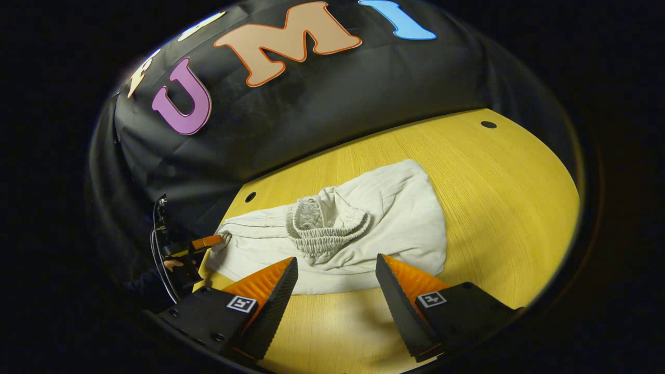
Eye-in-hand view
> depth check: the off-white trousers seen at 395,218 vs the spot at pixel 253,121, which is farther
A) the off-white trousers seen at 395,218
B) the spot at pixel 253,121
B)
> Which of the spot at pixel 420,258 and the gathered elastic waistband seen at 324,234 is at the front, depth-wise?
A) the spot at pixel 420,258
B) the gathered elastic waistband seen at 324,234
A)
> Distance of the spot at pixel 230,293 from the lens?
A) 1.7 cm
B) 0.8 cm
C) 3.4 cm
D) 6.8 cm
D)
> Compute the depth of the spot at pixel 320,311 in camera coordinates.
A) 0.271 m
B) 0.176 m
B)
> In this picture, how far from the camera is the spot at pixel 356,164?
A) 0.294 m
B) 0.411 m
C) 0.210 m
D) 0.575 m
B)
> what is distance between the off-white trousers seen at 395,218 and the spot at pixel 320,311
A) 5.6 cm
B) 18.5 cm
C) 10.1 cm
B)
